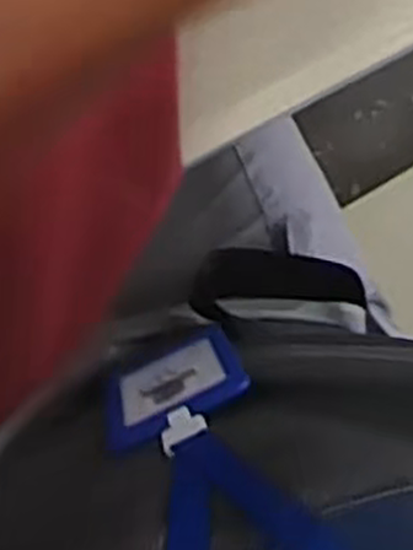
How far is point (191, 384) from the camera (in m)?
0.459
